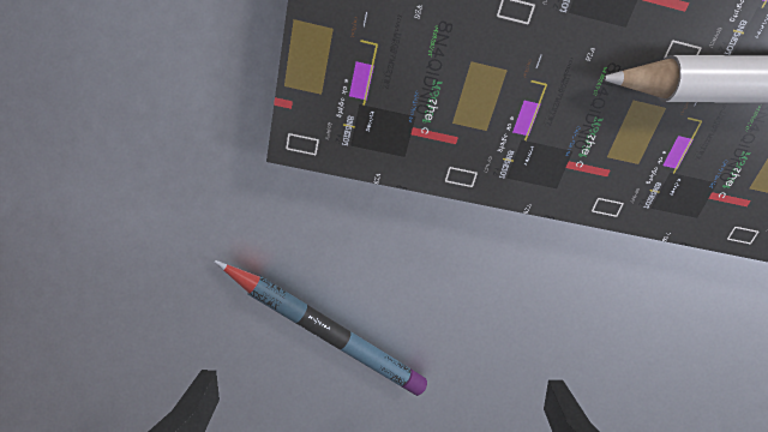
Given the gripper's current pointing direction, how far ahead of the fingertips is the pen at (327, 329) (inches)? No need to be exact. about 2 in
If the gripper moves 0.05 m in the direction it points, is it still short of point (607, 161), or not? no
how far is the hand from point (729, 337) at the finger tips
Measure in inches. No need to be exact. about 6 in
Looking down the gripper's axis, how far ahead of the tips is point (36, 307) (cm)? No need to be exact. about 5 cm
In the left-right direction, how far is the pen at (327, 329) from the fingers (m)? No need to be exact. left by 0.02 m
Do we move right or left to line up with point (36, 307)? left
